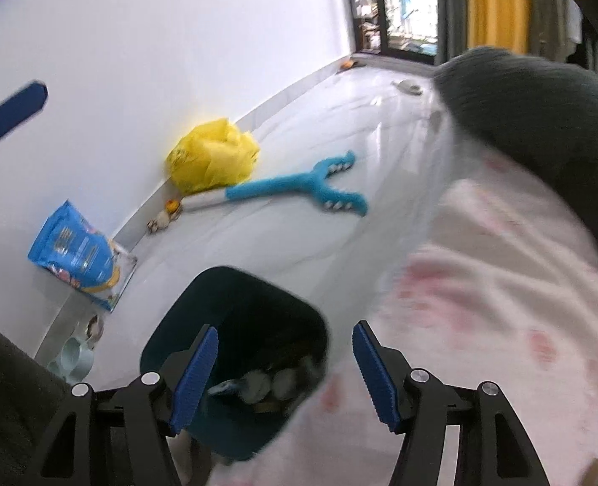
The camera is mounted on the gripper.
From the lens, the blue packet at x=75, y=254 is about 548 millimeters away.
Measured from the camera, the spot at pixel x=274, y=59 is 1080 millimeters away.
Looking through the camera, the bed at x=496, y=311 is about 111 millimeters away.
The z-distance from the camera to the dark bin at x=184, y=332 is 358 millimeters.
